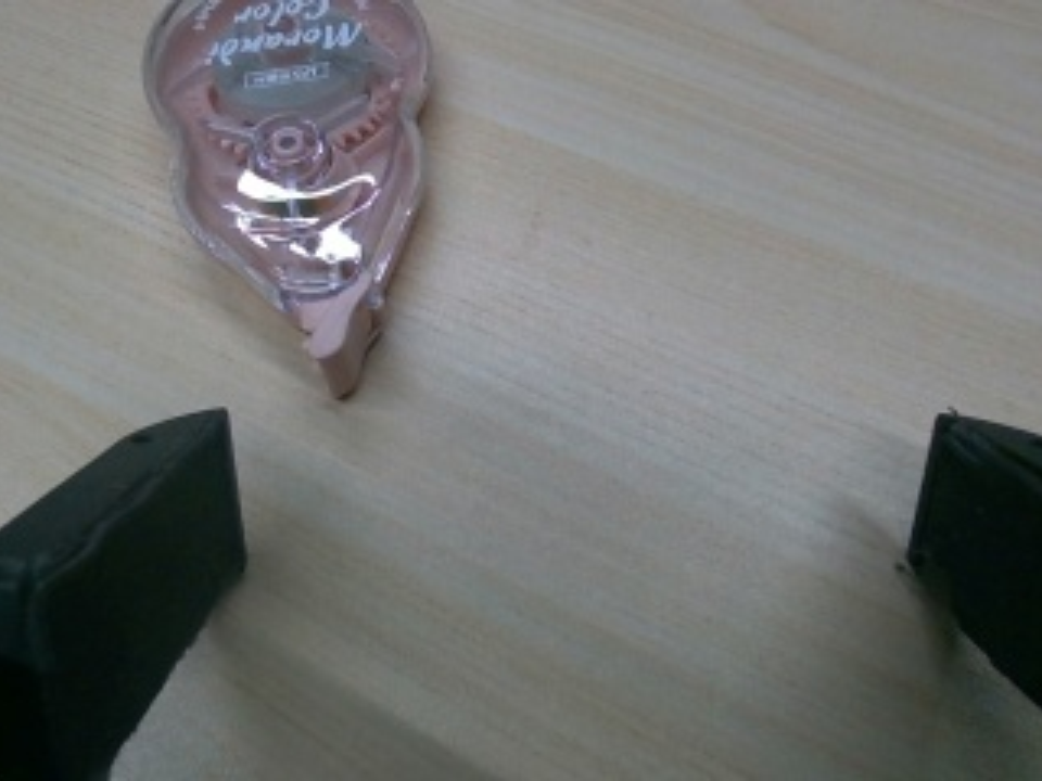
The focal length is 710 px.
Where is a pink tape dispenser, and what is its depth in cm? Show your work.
Location: (284, 76)
Edges: (177, 198), (418, 198)
Size in pixels = 418 - 177 = 241 px
Physical size ~ 3.9 cm
Distance = focal length * physical size / size in pixels = 710 * 3.9 / 241 = 11.5 cm
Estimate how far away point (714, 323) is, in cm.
11.6
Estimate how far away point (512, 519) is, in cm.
10.1
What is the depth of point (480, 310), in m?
0.12
